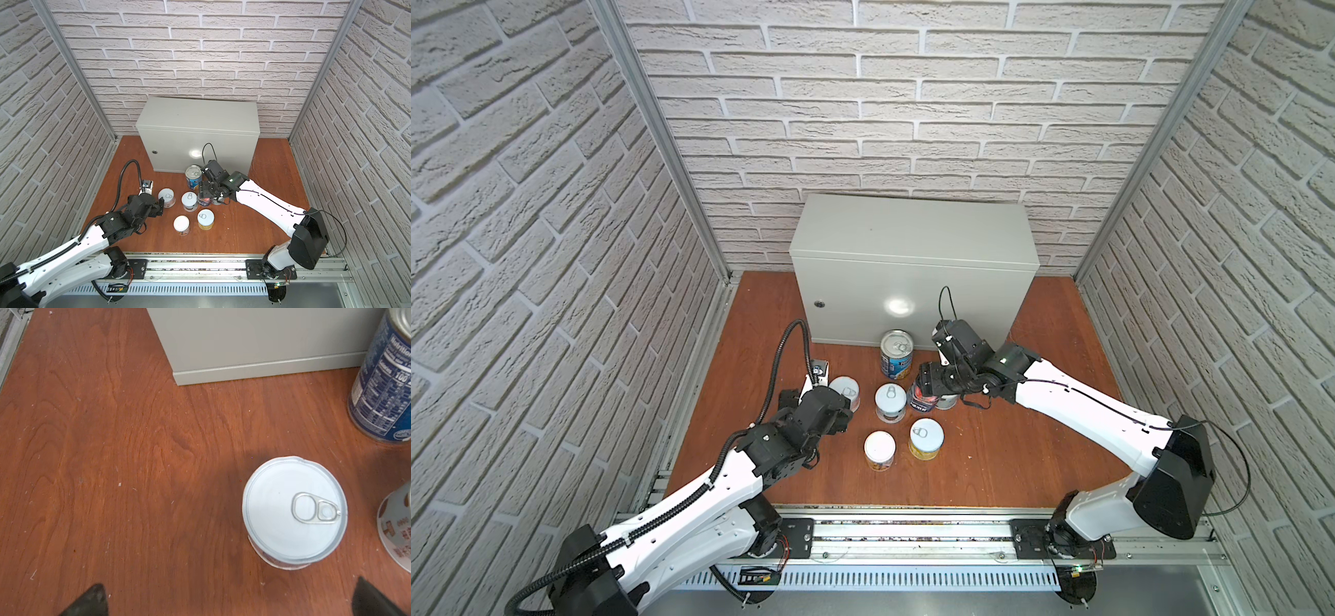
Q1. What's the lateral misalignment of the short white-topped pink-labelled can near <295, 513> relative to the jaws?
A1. Right 4.8 cm.

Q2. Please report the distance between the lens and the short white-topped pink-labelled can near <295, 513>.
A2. 18.1 cm.

